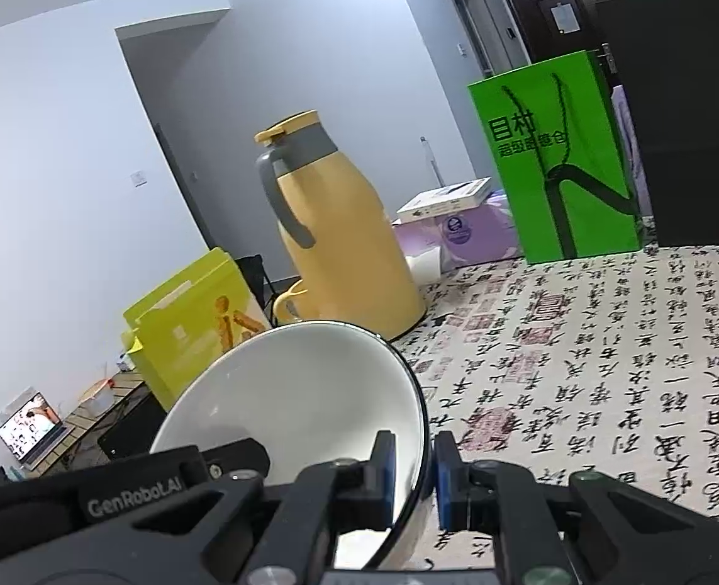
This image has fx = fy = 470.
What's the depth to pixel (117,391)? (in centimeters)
206.7cm from the camera.
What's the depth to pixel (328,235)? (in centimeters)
58.5cm from the camera.
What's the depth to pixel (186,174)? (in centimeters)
439.2cm from the camera.
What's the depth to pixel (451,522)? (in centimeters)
8.8cm from the camera.
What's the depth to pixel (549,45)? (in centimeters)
412.3cm from the camera.
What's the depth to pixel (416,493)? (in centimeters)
10.9cm from the camera.
